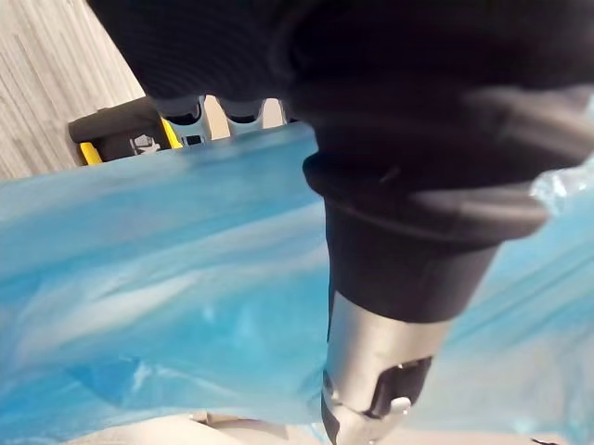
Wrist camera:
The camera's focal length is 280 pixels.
The point at (554, 27) is how far from the camera? Answer: 4.4 centimeters
Say the depth of the point at (113, 167). Answer: 9.9 centimeters
From the camera, how far is the point at (346, 285)? Answer: 7.1 centimeters
At what distance from the camera does the point at (27, 235) appear? Answer: 9.3 centimeters
Is the point at (341, 298) more than 4 centimeters from where the picture was taken? Answer: yes
